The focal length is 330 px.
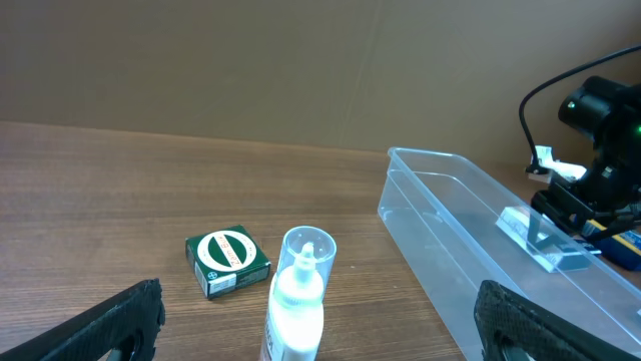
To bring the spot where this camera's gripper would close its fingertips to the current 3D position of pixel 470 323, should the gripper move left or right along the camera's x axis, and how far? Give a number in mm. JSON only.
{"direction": "right", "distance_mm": 139}

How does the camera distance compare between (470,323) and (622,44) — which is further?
(622,44)

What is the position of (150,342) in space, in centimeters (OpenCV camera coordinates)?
(-4.7, 4.5, 8.9)

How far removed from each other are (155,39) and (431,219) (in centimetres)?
46.9

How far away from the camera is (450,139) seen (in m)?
0.734

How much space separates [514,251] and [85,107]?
65.5 cm

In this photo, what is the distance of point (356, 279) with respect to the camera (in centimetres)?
35.9

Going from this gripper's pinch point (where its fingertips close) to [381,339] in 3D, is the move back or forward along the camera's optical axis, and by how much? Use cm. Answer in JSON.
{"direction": "forward", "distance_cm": 20.3}

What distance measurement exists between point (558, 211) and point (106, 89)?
674 mm

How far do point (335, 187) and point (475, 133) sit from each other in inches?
16.03

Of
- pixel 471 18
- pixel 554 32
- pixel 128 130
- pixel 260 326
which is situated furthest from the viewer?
pixel 554 32

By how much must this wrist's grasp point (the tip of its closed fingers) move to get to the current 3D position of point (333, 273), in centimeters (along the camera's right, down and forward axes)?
(1.5, 6.8, 26.4)

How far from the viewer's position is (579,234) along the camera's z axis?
39.3 centimetres

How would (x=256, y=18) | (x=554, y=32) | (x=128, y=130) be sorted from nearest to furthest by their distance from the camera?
(x=256, y=18) → (x=128, y=130) → (x=554, y=32)

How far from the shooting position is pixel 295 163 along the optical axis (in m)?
0.573

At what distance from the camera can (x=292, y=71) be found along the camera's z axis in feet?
1.857

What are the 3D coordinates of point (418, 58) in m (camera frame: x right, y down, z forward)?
(0.183, -0.230, 0.608)

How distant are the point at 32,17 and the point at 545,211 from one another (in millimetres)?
735

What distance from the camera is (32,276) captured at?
280 millimetres

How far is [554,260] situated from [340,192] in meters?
0.289

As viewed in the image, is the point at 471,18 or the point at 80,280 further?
the point at 471,18

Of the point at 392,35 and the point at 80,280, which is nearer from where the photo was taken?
the point at 80,280

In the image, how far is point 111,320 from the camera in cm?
7.3

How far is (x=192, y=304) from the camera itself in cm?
28.9

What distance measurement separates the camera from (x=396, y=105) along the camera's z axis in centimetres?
65.2

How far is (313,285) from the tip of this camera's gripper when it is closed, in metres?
0.086

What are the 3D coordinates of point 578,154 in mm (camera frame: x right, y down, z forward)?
(690, -70, 860)
